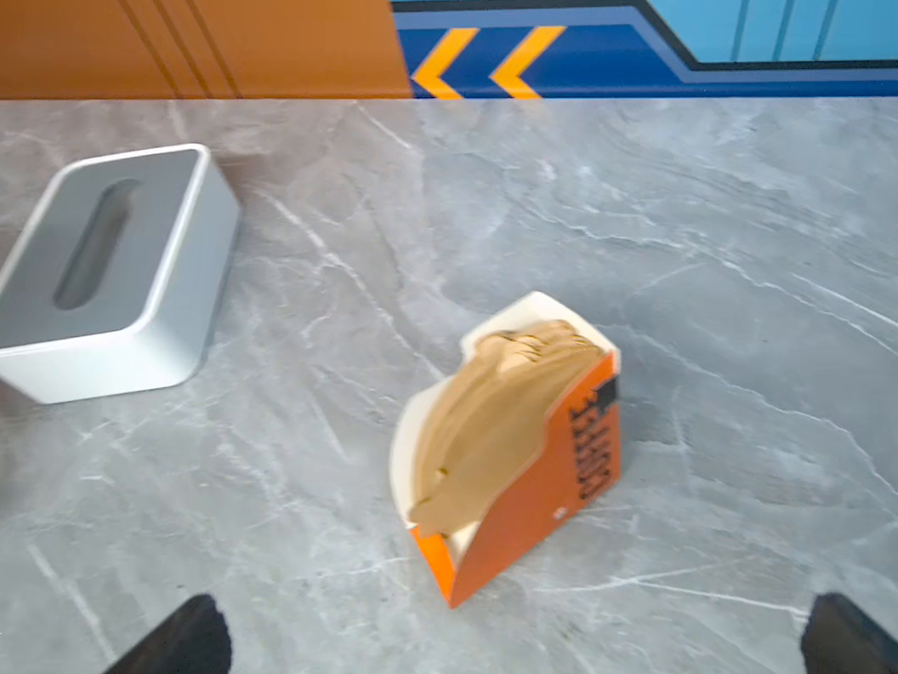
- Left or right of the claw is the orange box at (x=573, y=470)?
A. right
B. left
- A
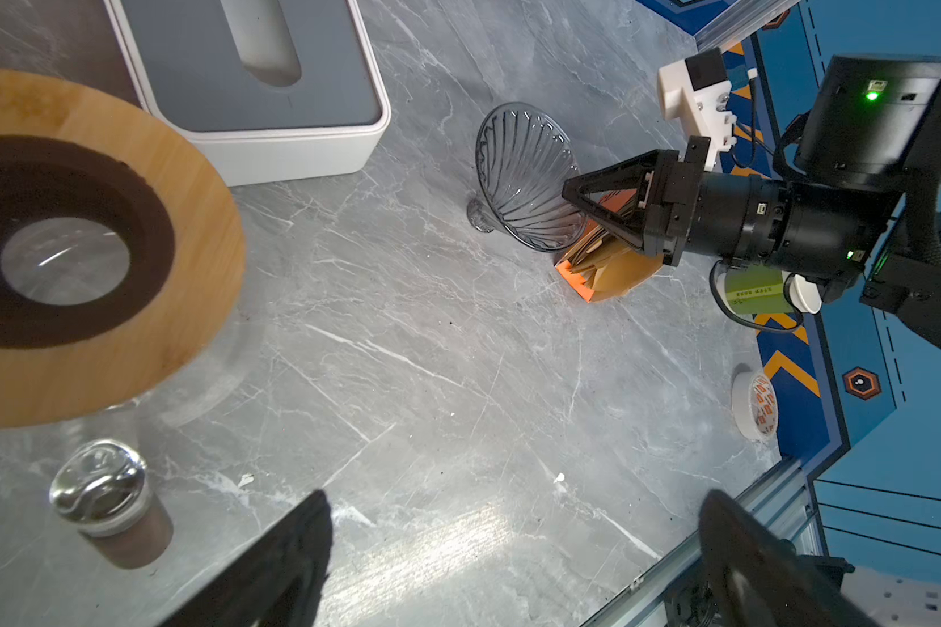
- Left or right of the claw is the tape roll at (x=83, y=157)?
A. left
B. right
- A
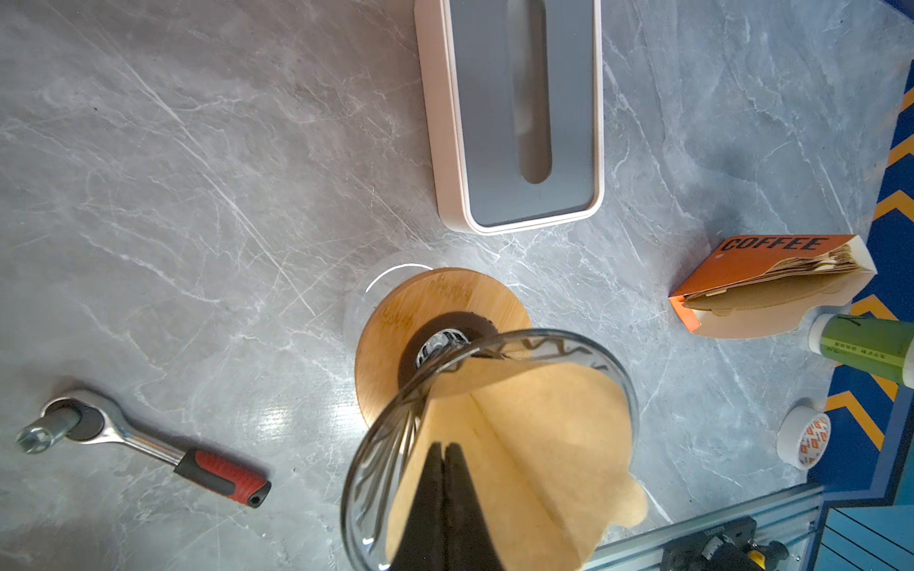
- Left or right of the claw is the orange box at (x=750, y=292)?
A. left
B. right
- B
